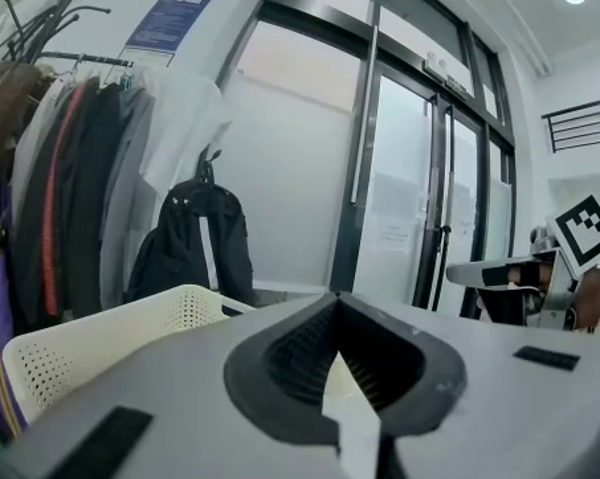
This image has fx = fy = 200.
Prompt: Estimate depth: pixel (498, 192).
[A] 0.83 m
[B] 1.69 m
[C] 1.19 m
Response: [B] 1.69 m

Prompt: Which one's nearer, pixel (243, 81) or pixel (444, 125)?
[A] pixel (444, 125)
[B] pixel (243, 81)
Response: [B] pixel (243, 81)

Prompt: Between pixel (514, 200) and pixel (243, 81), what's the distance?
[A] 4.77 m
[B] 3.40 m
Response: [B] 3.40 m

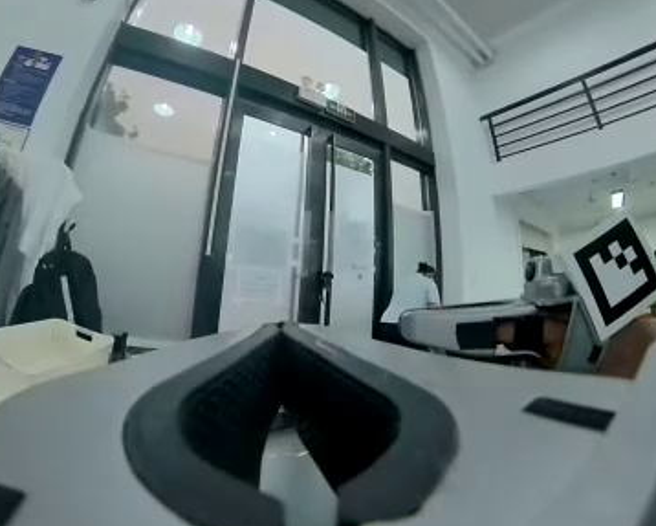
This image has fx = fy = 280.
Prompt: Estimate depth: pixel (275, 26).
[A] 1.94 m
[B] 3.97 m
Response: [A] 1.94 m

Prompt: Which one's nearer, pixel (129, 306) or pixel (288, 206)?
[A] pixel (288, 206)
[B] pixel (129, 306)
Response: [B] pixel (129, 306)

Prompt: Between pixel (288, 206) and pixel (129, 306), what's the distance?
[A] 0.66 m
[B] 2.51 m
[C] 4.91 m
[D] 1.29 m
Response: [D] 1.29 m

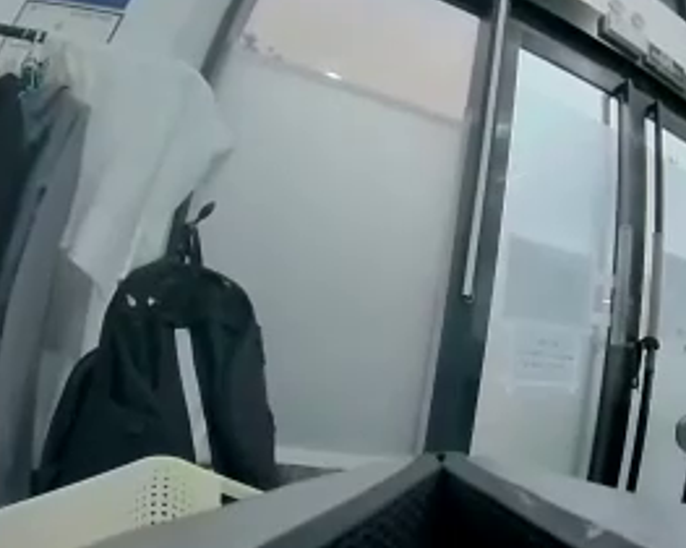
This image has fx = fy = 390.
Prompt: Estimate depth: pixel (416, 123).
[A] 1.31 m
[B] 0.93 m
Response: [A] 1.31 m

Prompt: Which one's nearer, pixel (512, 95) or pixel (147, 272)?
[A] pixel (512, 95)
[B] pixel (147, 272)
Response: [B] pixel (147, 272)

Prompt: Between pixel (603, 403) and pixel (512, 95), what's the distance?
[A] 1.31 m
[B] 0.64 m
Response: [A] 1.31 m

